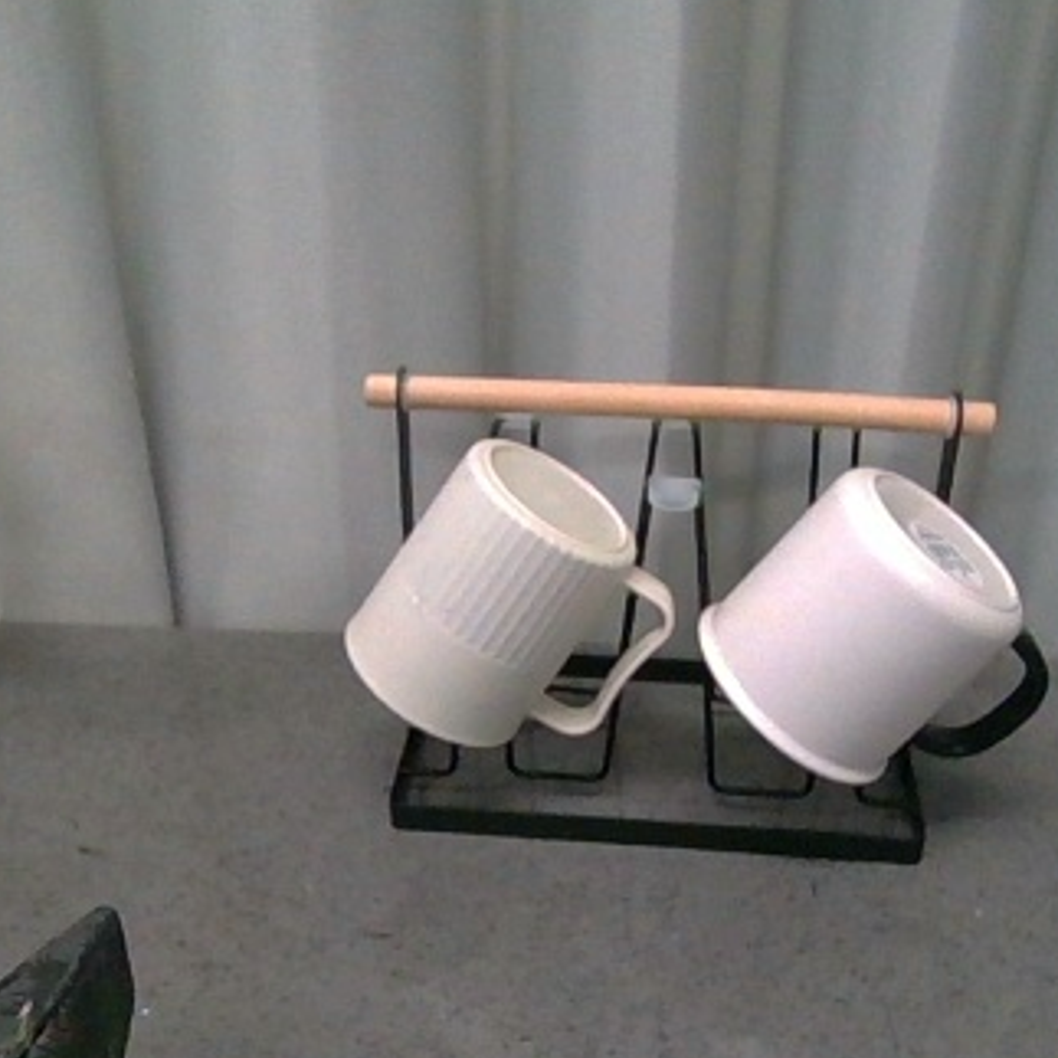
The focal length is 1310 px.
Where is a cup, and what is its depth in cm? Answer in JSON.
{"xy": [512, 568], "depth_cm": 47.2}
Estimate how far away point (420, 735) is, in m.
0.597
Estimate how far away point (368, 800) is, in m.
0.571
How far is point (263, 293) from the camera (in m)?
0.611
